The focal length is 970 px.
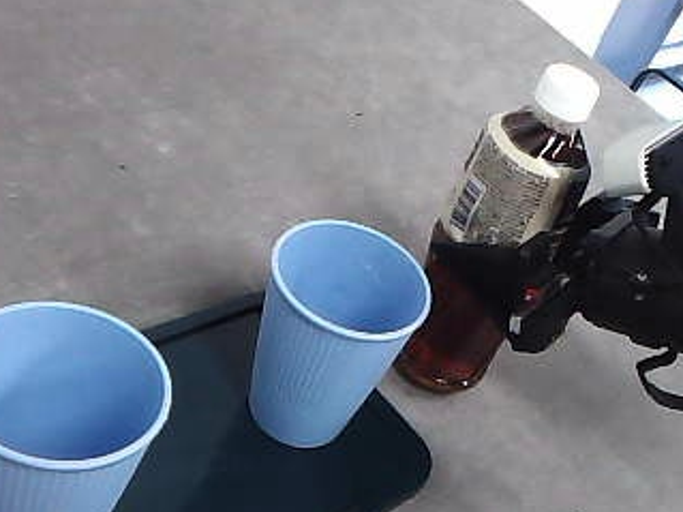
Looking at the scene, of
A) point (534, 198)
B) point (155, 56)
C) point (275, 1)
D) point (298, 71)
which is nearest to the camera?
point (534, 198)

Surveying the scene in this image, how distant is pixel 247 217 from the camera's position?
2.214 feet

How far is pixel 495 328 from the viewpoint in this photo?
1.894ft

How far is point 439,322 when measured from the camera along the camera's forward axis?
1.894ft

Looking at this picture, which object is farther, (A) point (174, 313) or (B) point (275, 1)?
(B) point (275, 1)

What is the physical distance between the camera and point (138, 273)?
60.3 centimetres

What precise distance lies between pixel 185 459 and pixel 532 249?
217 mm

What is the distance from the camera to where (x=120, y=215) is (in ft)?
2.086

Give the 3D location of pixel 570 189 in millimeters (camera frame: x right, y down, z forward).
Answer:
(125, -37, 527)

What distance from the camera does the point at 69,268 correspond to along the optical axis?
58.7 centimetres

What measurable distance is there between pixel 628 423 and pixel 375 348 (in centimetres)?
26.3

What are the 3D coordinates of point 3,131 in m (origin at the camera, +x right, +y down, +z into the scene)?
(-0.215, -0.079, 0.655)

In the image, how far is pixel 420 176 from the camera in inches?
30.87

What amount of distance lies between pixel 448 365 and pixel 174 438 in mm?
173

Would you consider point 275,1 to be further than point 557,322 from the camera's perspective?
Yes

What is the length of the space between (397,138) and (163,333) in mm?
321

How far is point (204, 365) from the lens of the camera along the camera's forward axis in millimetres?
561

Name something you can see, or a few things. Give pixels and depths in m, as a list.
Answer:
- bottle (508, 193): 0.524 m
